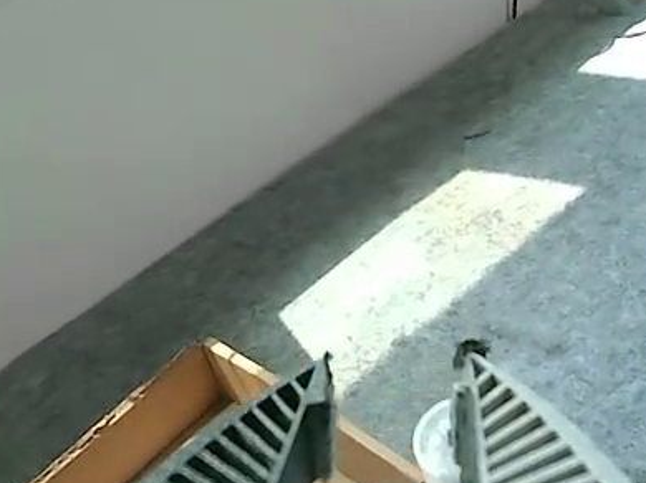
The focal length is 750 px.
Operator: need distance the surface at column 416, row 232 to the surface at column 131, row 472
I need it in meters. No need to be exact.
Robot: I get 0.21 m.
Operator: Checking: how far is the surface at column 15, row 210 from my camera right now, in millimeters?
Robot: Roughly 450 mm from the viewpoint.
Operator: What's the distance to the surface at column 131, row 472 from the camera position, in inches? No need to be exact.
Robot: Depth: 15 in.
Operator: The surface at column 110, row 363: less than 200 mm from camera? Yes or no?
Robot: no
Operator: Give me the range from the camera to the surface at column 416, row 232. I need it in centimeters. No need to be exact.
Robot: Its depth is about 46 cm.
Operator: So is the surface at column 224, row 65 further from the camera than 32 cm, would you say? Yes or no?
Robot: yes
